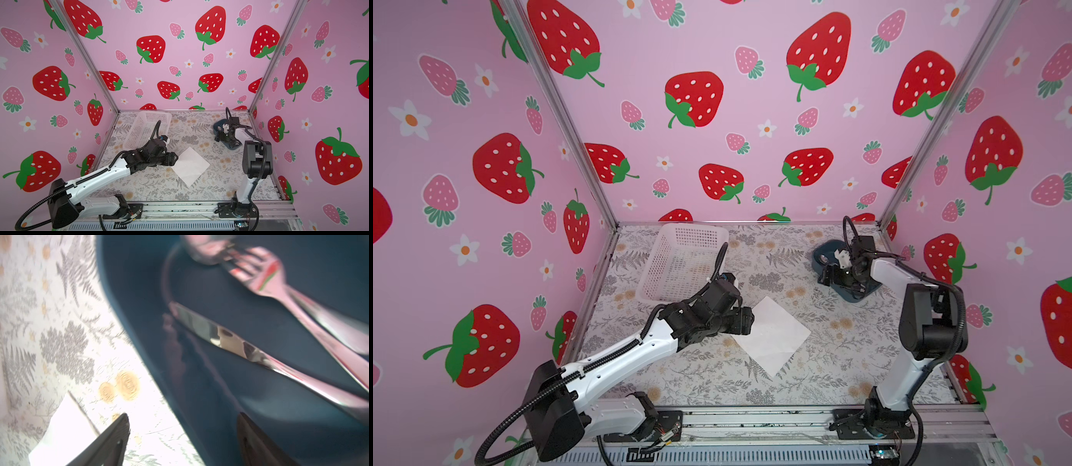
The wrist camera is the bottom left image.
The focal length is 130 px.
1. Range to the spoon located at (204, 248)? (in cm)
11.1 centimetres.
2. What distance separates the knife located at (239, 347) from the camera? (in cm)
11.5 centimetres.
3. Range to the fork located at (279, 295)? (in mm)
102 millimetres.
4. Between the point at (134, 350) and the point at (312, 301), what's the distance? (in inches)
6.7 inches.
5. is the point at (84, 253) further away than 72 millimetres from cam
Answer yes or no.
Yes.
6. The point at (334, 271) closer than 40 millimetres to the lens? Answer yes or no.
No.
